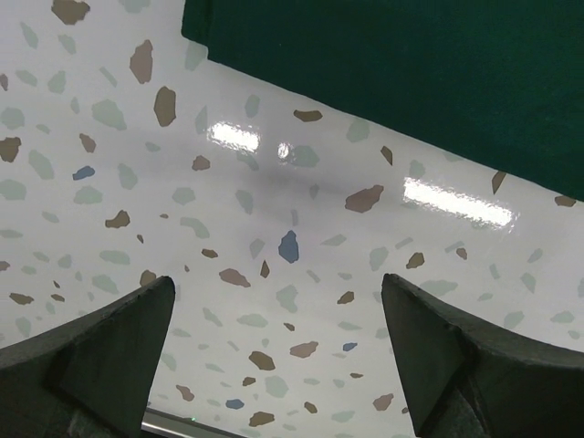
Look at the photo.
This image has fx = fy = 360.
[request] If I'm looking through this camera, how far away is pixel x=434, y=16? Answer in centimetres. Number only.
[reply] 14.8
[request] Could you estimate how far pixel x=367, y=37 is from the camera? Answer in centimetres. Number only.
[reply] 15.5
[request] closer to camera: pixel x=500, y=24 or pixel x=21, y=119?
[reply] pixel x=500, y=24
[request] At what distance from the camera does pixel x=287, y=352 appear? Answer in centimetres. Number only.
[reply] 25.1
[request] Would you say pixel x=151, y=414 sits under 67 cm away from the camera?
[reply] yes
